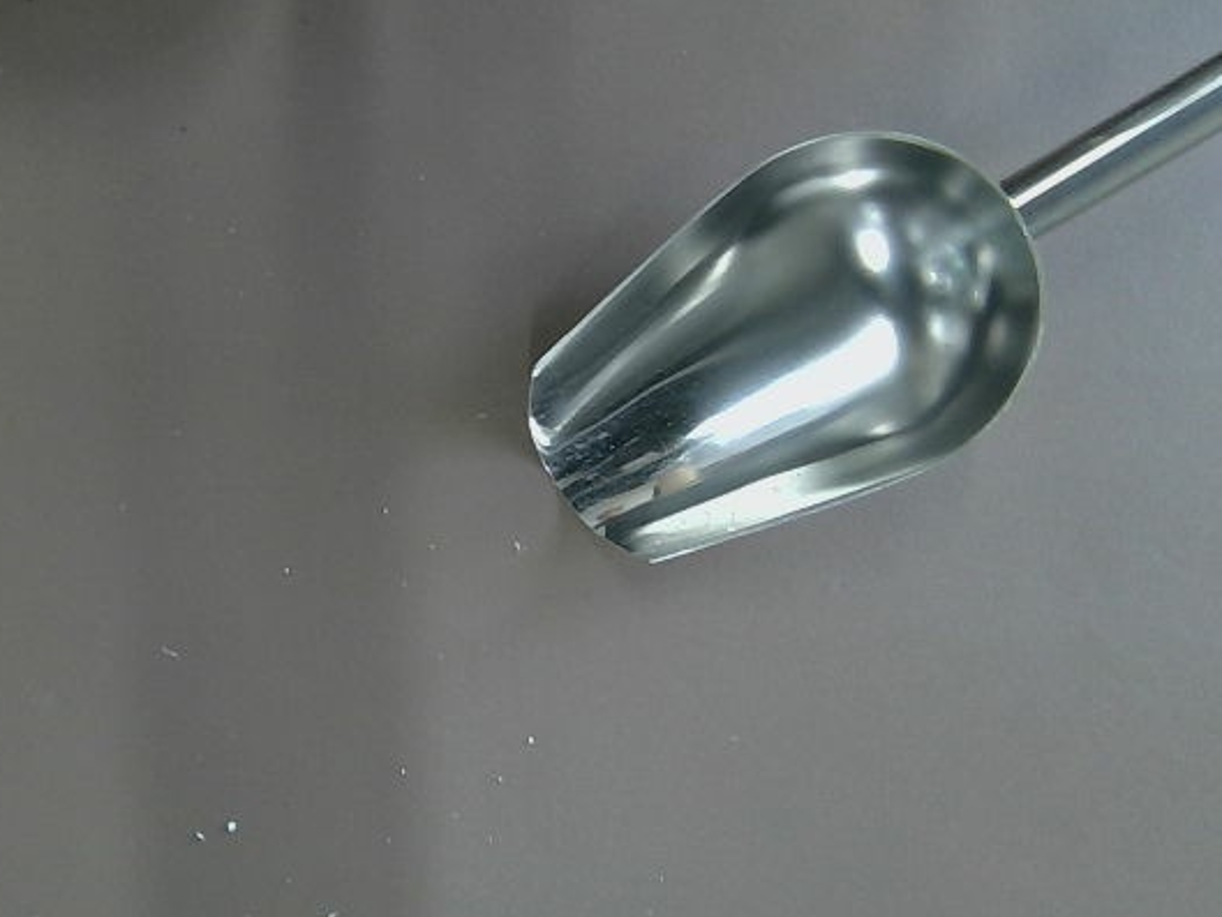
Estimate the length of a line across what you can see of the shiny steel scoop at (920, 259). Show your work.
Real span ≈ 18.4 cm
Opposite edges: (579, 516), (1109, 119)
Apparent span = √((1109 - 579)² + (516 - 119)²) = 662 px
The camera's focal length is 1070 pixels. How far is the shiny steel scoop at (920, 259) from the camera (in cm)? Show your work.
Depth = focal length · real span / apparent span = 1070 · 18.4 / 662 = 29.7 cm
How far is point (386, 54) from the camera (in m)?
0.34
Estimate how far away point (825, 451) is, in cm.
31.1
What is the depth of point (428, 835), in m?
0.35
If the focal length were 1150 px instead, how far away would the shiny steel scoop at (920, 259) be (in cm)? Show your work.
Depth = focal length · real span / apparent span = 1150 · 18.4 / 662 = 32.0 cm
